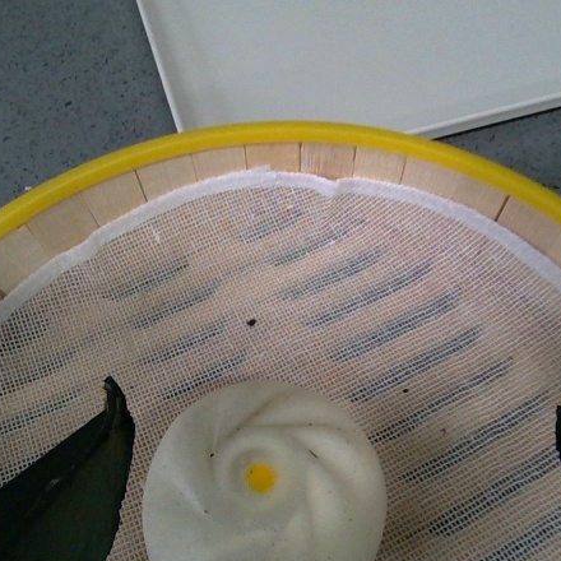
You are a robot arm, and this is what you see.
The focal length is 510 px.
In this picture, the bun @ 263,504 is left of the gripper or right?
For the bun @ 263,504, it's left.
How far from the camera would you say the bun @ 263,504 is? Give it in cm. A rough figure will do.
Close to 10 cm.
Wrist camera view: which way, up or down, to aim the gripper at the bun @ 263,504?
Camera frame says down.
